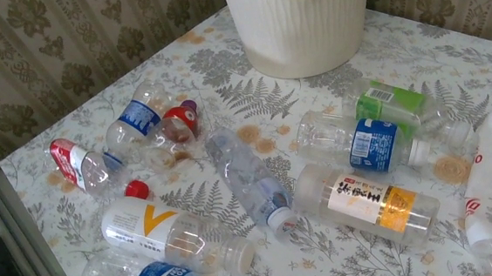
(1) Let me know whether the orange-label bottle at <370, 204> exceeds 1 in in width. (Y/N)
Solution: Y.
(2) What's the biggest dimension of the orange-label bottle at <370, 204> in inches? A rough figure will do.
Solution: Looks like 6 in.
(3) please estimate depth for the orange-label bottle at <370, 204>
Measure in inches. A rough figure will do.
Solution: About 14 in.
